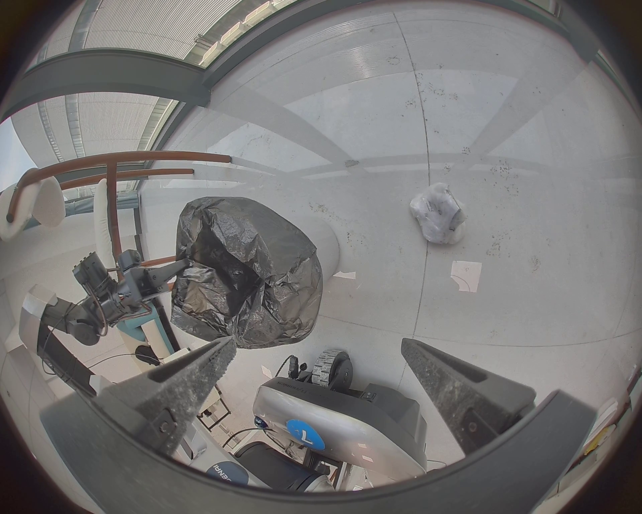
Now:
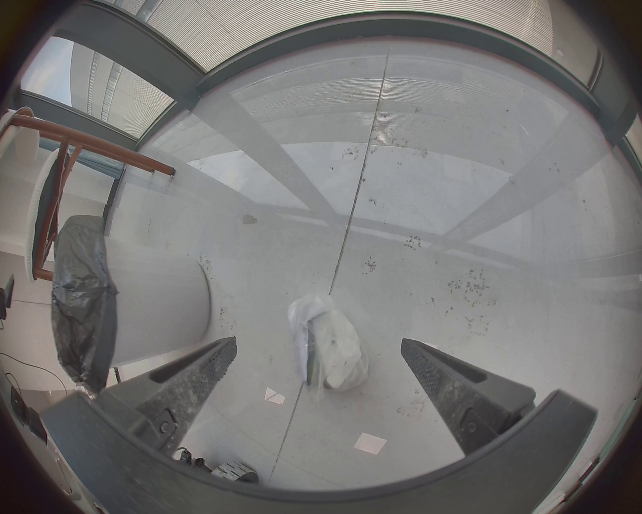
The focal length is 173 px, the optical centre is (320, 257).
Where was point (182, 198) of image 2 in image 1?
[260, 172]
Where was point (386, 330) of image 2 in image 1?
[466, 202]
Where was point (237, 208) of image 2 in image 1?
[335, 158]
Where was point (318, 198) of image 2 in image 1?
[401, 136]
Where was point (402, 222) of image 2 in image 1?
[456, 140]
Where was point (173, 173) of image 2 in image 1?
[229, 159]
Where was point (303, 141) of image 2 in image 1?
[370, 100]
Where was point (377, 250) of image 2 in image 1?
[448, 159]
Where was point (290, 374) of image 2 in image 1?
[416, 253]
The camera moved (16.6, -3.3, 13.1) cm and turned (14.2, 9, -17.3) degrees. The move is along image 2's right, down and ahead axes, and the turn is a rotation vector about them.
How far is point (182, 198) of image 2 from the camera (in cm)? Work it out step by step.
Same point in image 1: (260, 172)
Lens distortion: too large to triangulate
Depth ~ 36.0 cm
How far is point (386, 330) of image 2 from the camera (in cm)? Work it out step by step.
Same point in image 1: (466, 202)
Lens distortion: too large to triangulate
Depth ~ 17.3 cm
